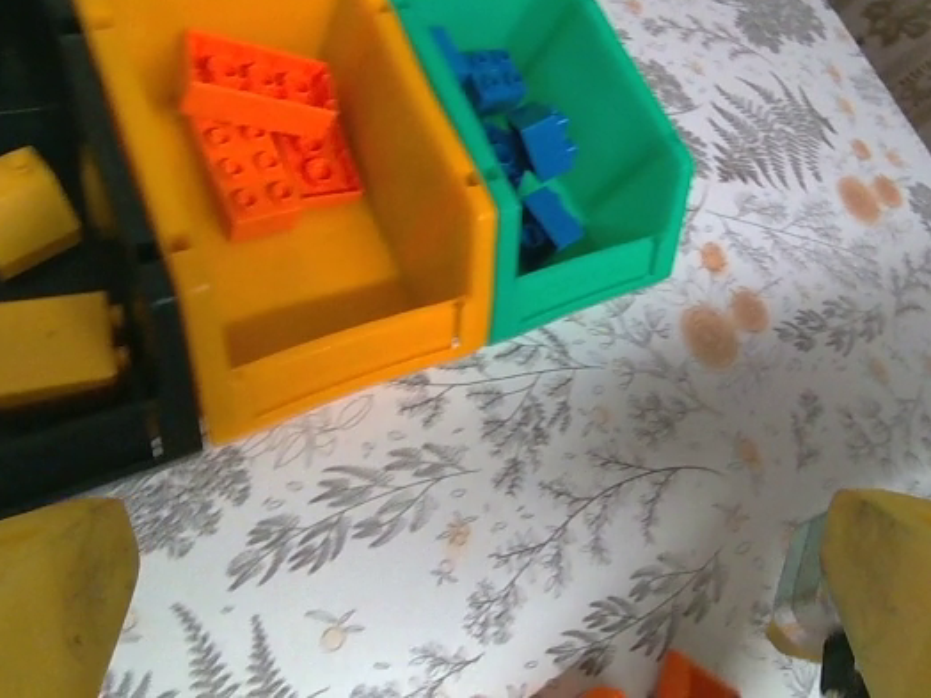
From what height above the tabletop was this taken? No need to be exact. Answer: The camera is at 289 millimetres.
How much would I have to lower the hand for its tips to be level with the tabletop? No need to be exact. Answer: The tips are 198 millimetres up.
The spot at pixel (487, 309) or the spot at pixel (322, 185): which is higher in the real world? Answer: It's the spot at pixel (487, 309).
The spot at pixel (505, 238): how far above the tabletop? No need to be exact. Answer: It's 71 millimetres up.
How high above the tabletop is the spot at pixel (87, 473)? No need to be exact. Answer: It's 35 millimetres up.
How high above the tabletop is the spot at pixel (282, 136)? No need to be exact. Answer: It's 20 millimetres up.
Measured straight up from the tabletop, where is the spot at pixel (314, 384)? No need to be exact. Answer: It's 38 millimetres up.
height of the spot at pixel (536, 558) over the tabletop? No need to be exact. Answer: It's 0 millimetres up.
